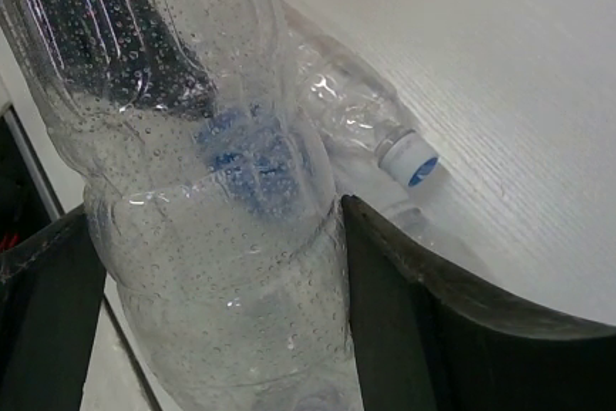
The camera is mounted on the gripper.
Quick check: is the white cap at 410,158 more than 0.5 inches wide? Reply YES or NO.
=> YES
Horizontally speaking, does the white cap at 410,158 need to move left or right to be in the middle of the image?
=> Left
